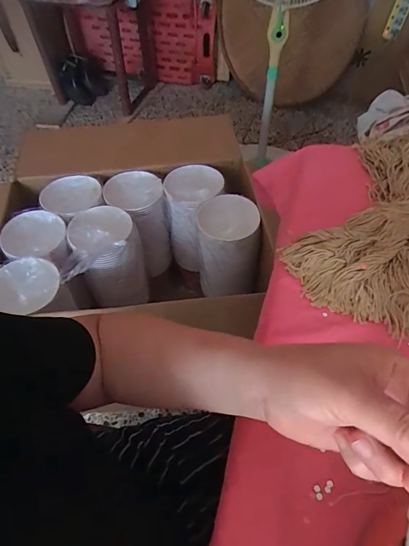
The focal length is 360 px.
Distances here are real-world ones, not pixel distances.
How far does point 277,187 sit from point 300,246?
0.237 metres

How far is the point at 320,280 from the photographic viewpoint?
0.424m

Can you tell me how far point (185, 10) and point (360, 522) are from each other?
2545mm

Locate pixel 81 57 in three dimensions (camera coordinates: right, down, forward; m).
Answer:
(-0.748, -1.300, 2.270)

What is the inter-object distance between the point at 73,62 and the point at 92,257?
6.562 feet

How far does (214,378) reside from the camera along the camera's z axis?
0.246 m

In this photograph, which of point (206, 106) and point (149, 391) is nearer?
point (149, 391)

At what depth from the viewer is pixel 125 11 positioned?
6.388 feet

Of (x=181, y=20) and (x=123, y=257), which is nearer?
(x=123, y=257)

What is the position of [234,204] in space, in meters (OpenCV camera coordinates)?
(0.079, -0.178, 0.975)

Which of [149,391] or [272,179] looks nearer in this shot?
[149,391]

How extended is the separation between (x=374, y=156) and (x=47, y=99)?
2.247 meters

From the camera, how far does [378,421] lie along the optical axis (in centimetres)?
16.7

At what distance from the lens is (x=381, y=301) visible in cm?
39.1

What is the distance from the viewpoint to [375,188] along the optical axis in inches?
20.35

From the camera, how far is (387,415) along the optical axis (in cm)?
16.5

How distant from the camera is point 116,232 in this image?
0.894m

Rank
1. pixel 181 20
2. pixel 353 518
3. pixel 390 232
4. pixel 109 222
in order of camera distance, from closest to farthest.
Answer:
pixel 353 518 → pixel 390 232 → pixel 109 222 → pixel 181 20

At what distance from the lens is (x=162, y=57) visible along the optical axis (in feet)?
7.554

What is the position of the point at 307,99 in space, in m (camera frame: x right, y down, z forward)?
(0.584, -0.981, 2.135)

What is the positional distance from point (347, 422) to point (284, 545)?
0.580 feet

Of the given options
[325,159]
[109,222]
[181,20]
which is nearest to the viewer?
[325,159]

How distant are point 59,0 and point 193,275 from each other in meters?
1.601
